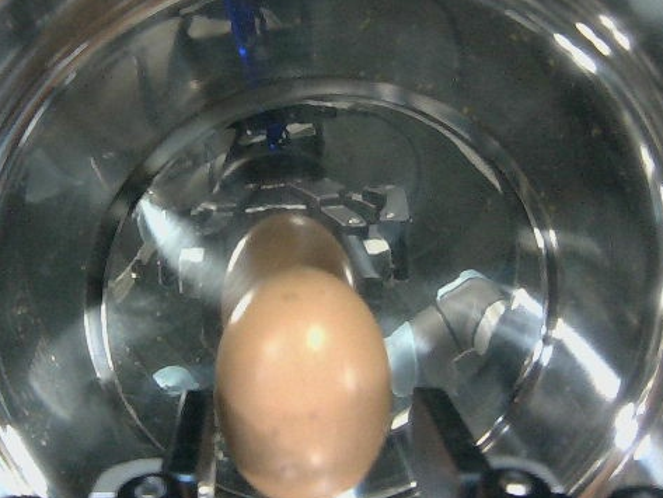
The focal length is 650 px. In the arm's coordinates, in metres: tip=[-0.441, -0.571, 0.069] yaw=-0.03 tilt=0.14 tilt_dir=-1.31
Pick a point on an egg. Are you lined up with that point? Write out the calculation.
Egg: at (303, 380)
Going straight down, the gripper lands at: (311, 425)
Offset right in the image ≈ -0.005 m
Offset up in the image ≈ 0.027 m
Image right, in the arm's axes = (cos(yaw), sin(yaw)) = (cos(-0.03), sin(-0.03)) = (1.000, -0.030)
Image up, in the arm's axes = (-sin(yaw), cos(yaw)) = (0.030, 1.000)
Move = offset right × image right + offset up × image up = -0.005 × (1.000, -0.030) + 0.027 × (0.030, 1.000) = (-0.004, 0.027) m
Goal = tip + move = (-0.441, -0.571) + (-0.004, 0.027) = (-0.445, -0.544) m
Length of the move = √((-0.004)² + 0.027²) = 0.027 m
Lined up (within 0.02 m)? 0.027 ≥ 0.02, so no
